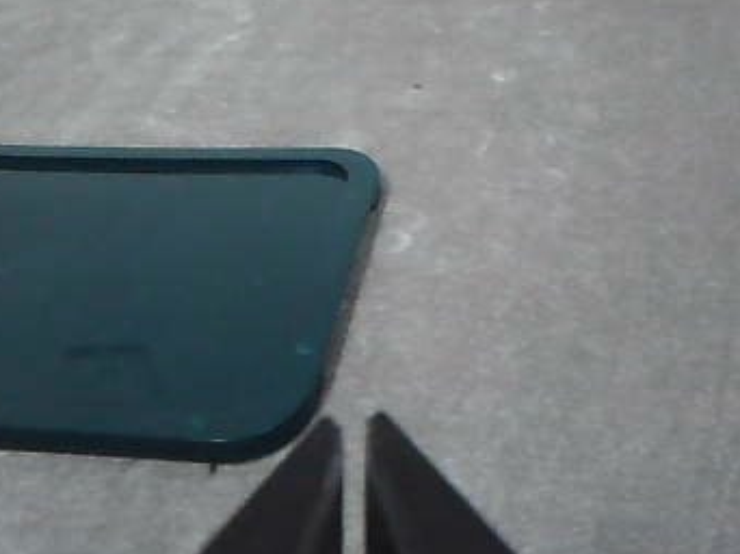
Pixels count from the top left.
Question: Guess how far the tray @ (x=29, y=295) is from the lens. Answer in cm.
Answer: 34.5

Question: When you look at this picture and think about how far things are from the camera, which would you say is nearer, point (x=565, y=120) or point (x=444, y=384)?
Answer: point (x=444, y=384)

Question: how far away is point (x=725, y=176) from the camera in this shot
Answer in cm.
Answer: 37.6

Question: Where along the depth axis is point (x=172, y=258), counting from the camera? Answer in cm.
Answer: 35.6

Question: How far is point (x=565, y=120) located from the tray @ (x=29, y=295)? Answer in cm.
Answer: 23.1

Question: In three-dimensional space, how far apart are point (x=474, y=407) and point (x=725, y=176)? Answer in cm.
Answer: 15.7

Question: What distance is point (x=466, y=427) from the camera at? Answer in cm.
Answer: 28.4

